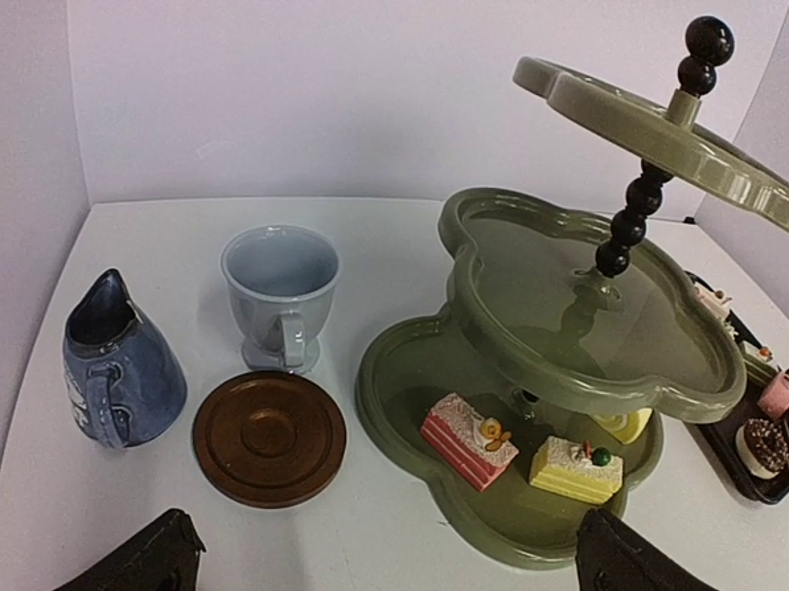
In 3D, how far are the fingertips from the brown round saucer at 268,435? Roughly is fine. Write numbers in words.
twenty-three centimetres
